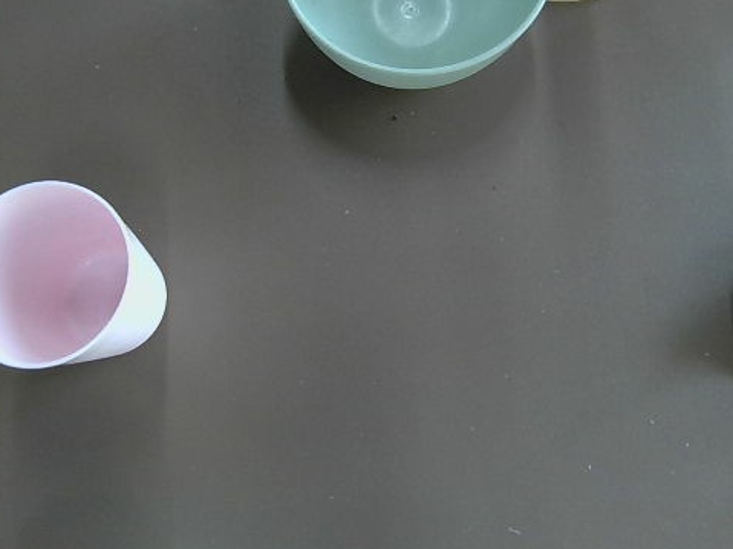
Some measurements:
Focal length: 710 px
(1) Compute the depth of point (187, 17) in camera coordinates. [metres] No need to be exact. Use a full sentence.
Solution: The distance between the camera and point (187, 17) comes out to 0.39 metres.
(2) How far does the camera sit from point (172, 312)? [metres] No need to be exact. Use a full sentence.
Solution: In this image, the depth of point (172, 312) is roughly 0.36 metres.
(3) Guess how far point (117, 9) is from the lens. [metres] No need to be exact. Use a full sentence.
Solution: Point (117, 9) sits 0.40 metres from the camera.
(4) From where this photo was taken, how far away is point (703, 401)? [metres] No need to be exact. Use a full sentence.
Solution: The distance between the lens and point (703, 401) is 0.35 metres.
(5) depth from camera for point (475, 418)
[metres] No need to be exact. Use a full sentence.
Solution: Point (475, 418) has a depth from the camera of 0.35 metres.
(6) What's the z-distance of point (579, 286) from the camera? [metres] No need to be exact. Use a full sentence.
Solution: Relative to the camera, point (579, 286) sits at a depth of 0.36 metres.
